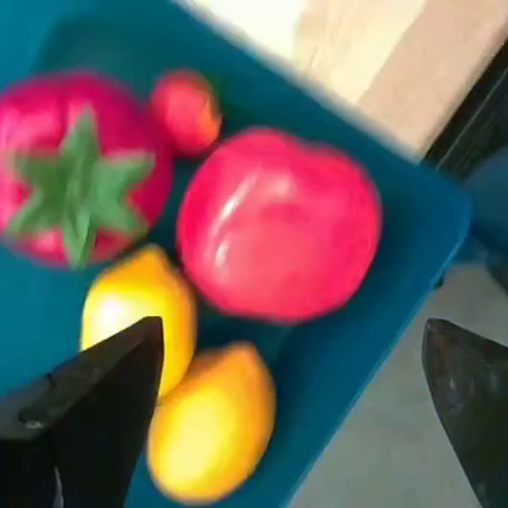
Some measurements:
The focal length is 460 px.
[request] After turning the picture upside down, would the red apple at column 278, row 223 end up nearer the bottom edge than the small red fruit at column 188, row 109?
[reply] no
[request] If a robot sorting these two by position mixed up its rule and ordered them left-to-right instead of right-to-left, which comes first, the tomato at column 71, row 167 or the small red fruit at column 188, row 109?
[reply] the tomato
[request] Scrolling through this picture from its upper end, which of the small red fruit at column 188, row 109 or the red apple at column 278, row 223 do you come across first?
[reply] the small red fruit
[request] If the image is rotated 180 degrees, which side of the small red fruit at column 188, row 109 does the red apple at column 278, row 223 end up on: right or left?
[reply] left
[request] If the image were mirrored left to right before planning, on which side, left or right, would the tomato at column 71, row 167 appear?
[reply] right
